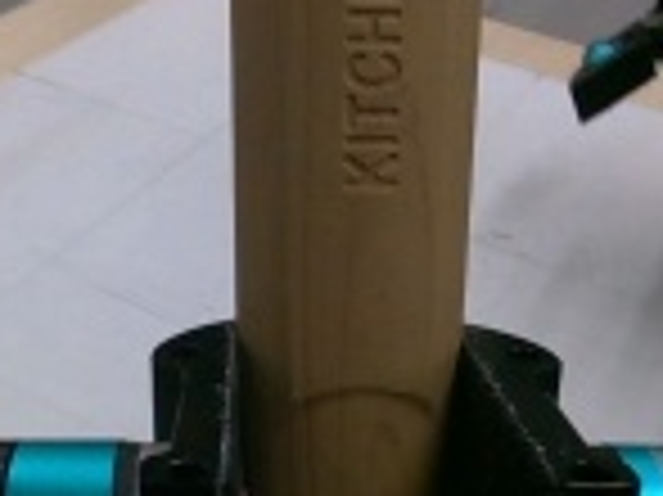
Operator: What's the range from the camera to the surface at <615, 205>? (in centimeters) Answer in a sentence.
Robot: The picture puts the surface at <615, 205> at a depth of 53cm.
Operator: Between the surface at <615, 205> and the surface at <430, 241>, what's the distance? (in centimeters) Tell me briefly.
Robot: Straight-line distance, the surface at <615, 205> to the surface at <430, 241>: 46cm.
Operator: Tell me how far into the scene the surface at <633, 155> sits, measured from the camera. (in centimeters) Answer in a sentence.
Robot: The distance from the camera to the surface at <633, 155> is 58cm.
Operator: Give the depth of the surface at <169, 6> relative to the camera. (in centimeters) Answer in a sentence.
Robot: The depth of the surface at <169, 6> is 67cm.
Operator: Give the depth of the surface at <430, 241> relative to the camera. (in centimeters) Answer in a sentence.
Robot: The surface at <430, 241> has a depth from the camera of 9cm.
